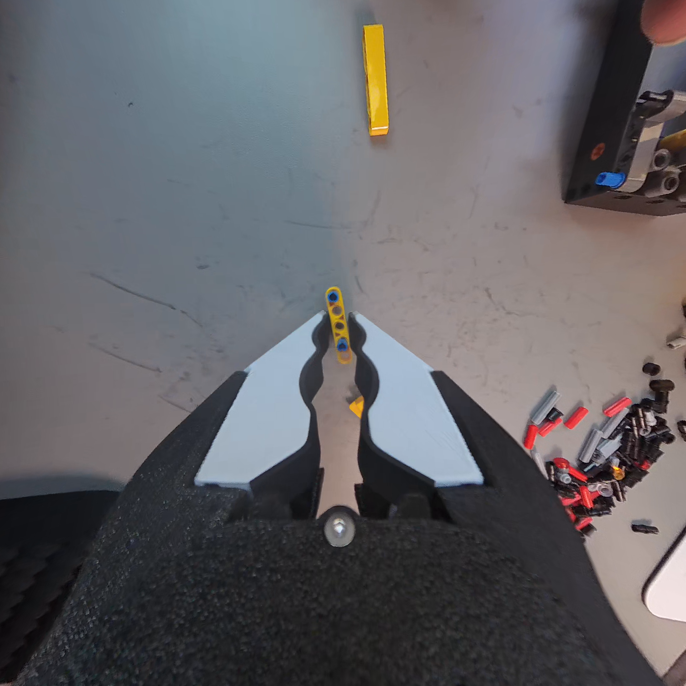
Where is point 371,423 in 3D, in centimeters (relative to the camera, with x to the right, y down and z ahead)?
(0.8, 2.2, 7.6)

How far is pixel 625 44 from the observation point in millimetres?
125

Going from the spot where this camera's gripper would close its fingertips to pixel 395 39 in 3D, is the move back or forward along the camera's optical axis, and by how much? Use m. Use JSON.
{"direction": "back", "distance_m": 0.025}

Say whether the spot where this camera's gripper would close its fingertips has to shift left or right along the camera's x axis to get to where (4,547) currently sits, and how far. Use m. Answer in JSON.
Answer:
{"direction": "left", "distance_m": 0.187}

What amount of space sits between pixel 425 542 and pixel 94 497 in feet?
0.700

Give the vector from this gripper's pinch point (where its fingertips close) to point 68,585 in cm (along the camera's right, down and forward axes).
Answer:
(-16.0, 15.6, 1.6)

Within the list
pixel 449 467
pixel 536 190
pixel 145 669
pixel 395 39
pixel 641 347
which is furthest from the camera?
pixel 641 347

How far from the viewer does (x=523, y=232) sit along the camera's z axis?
15.4cm

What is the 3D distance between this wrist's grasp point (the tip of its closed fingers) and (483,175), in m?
0.100

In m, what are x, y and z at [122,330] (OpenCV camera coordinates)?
(-0.117, -0.007, 0.153)

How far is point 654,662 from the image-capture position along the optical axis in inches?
10.19

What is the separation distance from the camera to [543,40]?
0.132 meters

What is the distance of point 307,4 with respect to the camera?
12.3cm

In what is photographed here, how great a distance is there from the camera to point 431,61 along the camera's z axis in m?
0.131

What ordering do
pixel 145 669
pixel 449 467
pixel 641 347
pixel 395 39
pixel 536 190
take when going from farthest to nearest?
pixel 641 347 > pixel 536 190 > pixel 395 39 > pixel 449 467 > pixel 145 669

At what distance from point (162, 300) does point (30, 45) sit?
11.2cm

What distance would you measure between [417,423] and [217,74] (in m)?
0.167

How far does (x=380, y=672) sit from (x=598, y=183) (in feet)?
0.575

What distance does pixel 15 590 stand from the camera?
165 mm

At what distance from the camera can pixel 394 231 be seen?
150 millimetres

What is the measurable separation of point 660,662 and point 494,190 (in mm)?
438

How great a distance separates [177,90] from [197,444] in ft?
0.502

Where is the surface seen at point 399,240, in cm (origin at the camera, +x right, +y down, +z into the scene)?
(3.0, -5.4, 15.1)

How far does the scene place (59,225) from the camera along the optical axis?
139 mm

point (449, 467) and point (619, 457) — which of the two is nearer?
point (449, 467)

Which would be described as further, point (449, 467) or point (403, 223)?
point (403, 223)

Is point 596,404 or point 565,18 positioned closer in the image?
point 565,18
